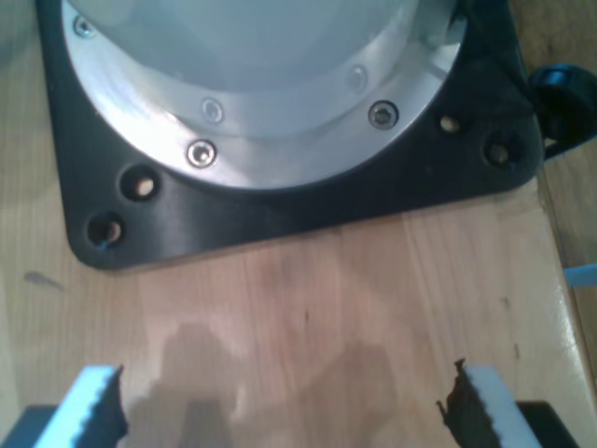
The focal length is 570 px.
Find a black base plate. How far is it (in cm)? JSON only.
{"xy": [434, 167], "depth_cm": 17.1}
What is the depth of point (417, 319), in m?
0.171
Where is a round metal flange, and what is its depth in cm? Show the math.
Position in the image: (313, 151)
Edges: (85, 91), (424, 108)
Size in pixels = √((424 - 85)² + (108 - 91)²) = 339 px
True size ≈ 9.7 cm
Distance = focal length × true size / size in pixels = 570 × 9.7 / 339 = 16.3 cm
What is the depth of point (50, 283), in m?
0.179
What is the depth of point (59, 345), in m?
0.176
